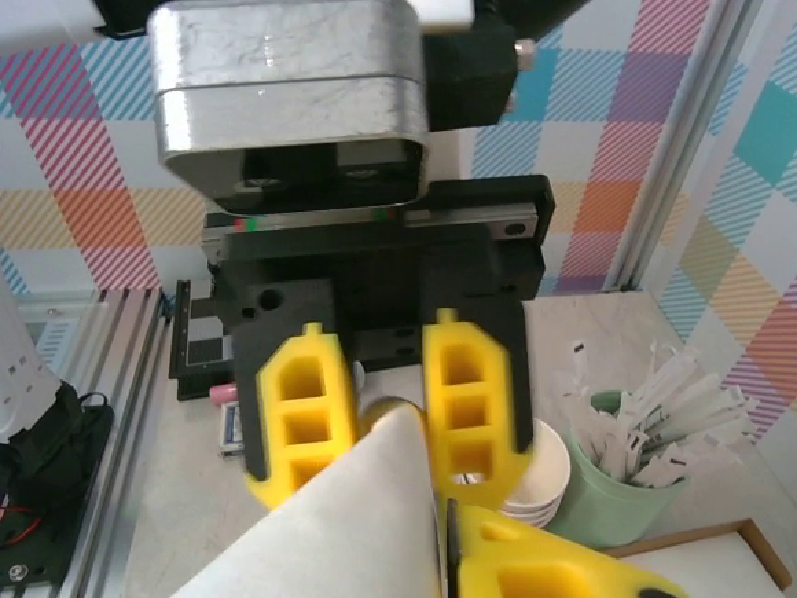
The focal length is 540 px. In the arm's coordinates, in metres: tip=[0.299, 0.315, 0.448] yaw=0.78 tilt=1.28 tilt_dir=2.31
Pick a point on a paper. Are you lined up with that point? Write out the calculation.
Paper: at (318, 564)
Going straight down, the gripper lands: below the image
Gap right in the image ≈ -0.018 m
Gap up in the image ≈ -0.014 m (measured in the arm's xy plane; from this camera angle, the point appears above the landing spot)
Image right, in the arm's axes = (cos(yaw), sin(yaw)) = (cos(0.78), sin(0.78)) = (0.711, 0.703)
Image up, in the arm's axes = (-sin(yaw), cos(yaw)) = (-0.703, 0.711)
Move = gap right × image right + gap up × image up = -0.018 × (0.711, 0.703) + (-0.014) × (-0.703, 0.711) = (-0.003, -0.023) m
Target = tip + move = (0.299, 0.315) + (-0.003, -0.023) = (0.296, 0.292) m
Length of the move = √((-0.003)² + (-0.023)²) = 0.023 m
Lined up (within 0.02 m)? 0.023 ≥ 0.02, so no
